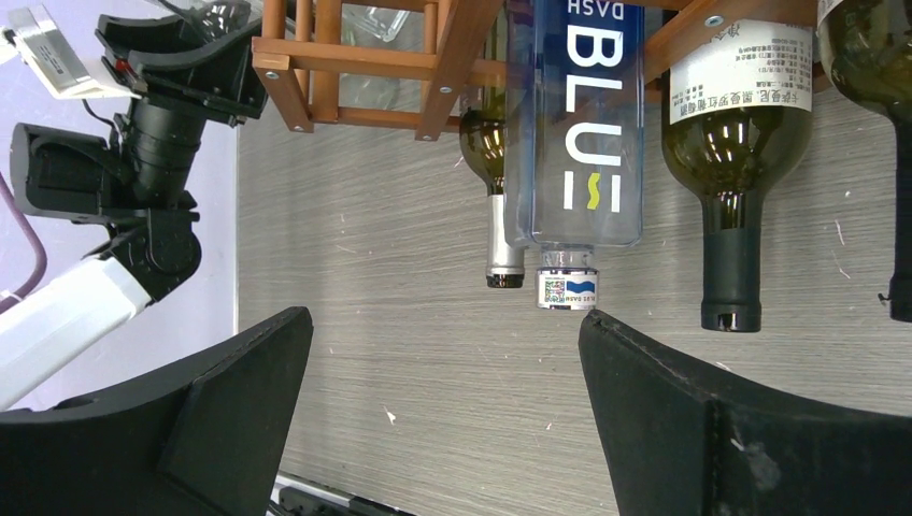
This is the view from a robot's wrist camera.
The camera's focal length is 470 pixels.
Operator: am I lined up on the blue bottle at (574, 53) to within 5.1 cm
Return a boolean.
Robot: false
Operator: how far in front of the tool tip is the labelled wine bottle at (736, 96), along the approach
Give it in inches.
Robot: Around 5.2 in to go.
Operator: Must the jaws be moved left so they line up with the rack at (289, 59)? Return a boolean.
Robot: true
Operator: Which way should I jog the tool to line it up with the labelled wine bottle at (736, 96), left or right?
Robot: Right, that's it.
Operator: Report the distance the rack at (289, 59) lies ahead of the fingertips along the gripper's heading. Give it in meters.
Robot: 0.179 m in the pointing direction.
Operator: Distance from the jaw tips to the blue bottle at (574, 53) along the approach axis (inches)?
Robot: 5.7 in.
